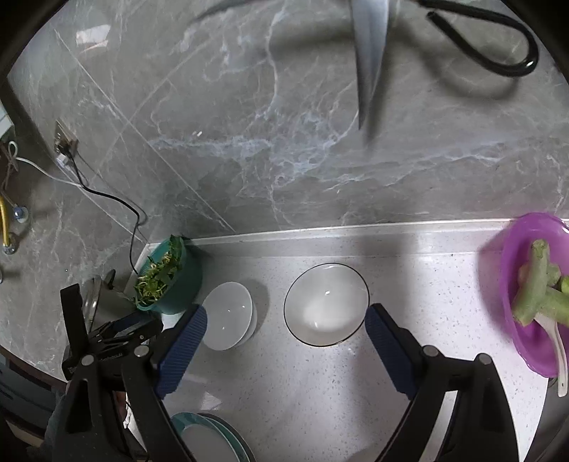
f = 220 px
farther item, pixel [416, 170] vs pixel [333, 203] = pixel [333, 203]
direct distance pixel [416, 170]–pixel [360, 131] = 69 millimetres
distance camera to pixel [275, 360] = 278 millimetres
distance camera to pixel [318, 134] = 178 millimetres
depth of pixel [360, 131] = 163 millimetres
pixel [369, 270] z distance from camera = 291 millimetres
depth at pixel [326, 331] = 264 millimetres
